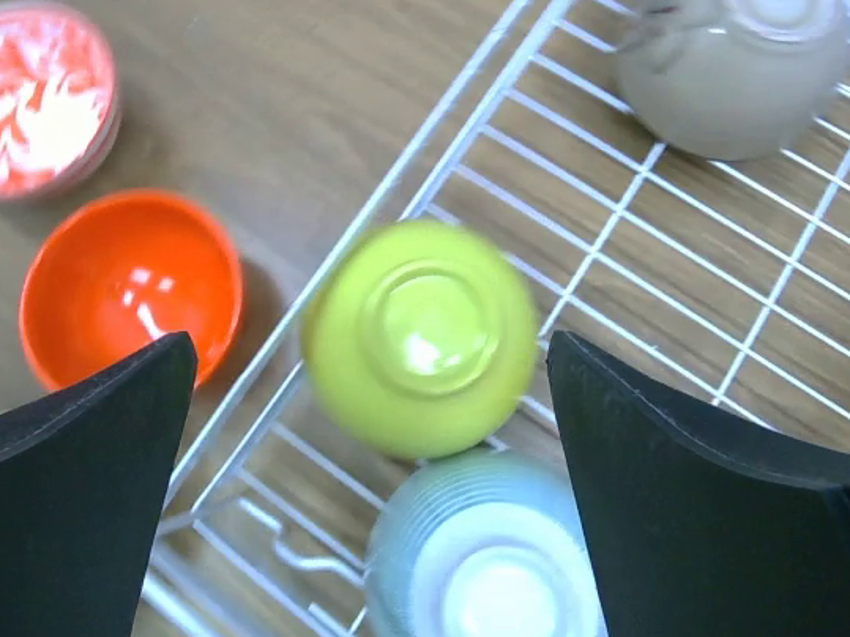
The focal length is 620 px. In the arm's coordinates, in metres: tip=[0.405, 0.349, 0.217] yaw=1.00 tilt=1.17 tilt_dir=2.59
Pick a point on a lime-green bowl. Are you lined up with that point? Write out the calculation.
Lime-green bowl: pixel (418, 333)
Where the gripper would land, going straight down: (388, 388)
Error right in the picture ≈ 0.012 m
Error up in the picture ≈ 0.021 m
Picture right, in the arm's axes = (cos(yaw), sin(yaw)) = (cos(1.00), sin(1.00)) = (0.540, 0.841)
Picture up, in the arm's axes = (-sin(yaw), cos(yaw)) = (-0.841, 0.540)
Move = error right * picture right + error up * picture up = 0.012 * (0.540, 0.841) + 0.021 * (-0.841, 0.540) = (-0.011, 0.021) m
Goal = tip + move = (0.405, 0.349) + (-0.011, 0.021) = (0.394, 0.370) m
Distance to move = sqrt((-0.011)^2 + 0.021^2) = 0.024 m
Lined up (within 0.02 m)? 0.024 >= 0.02, so no
